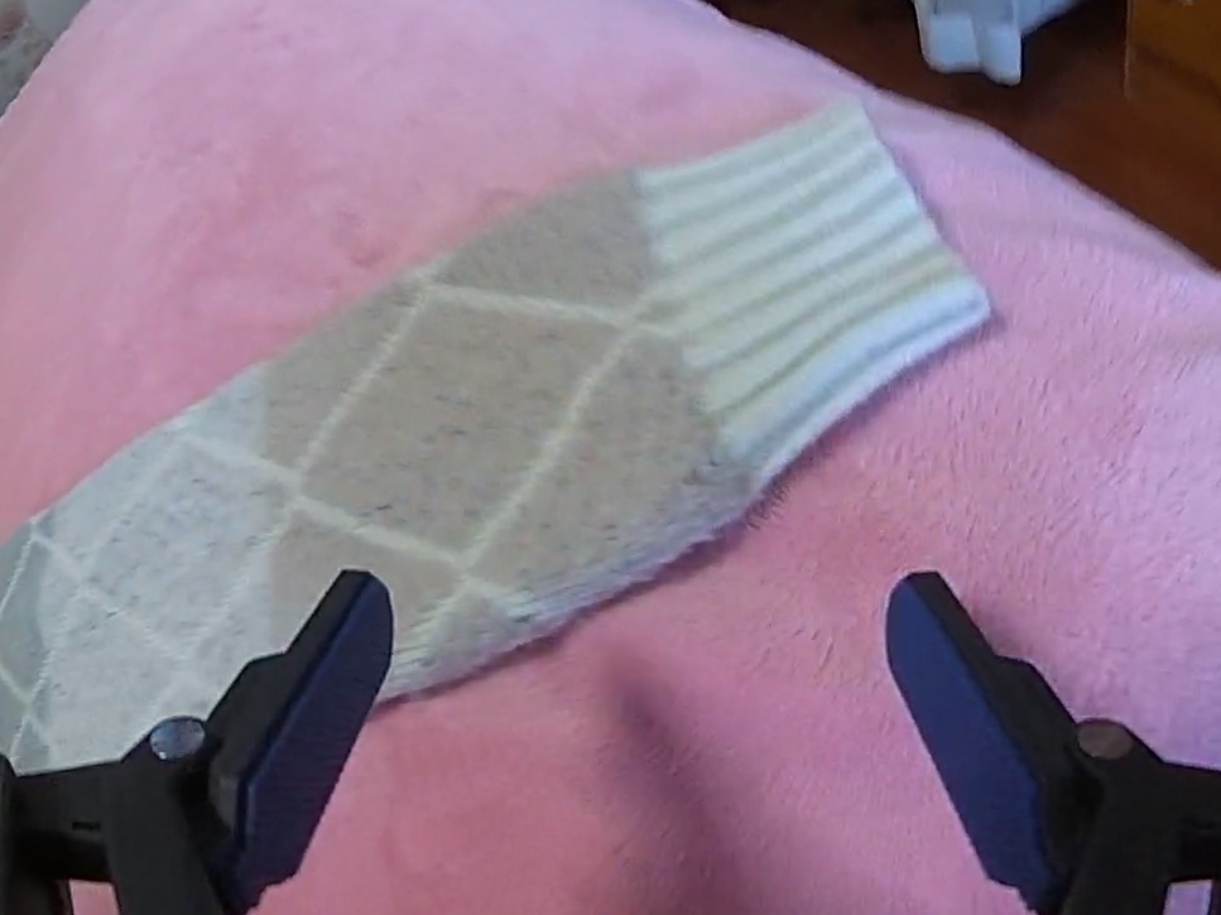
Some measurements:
From the image, the width of the ribbed cream cuff at pixel (799, 284) is estimated at 2.5 inches.
From where the picture was taken, the ribbed cream cuff at pixel (799, 284) is about 6.4 inches away.
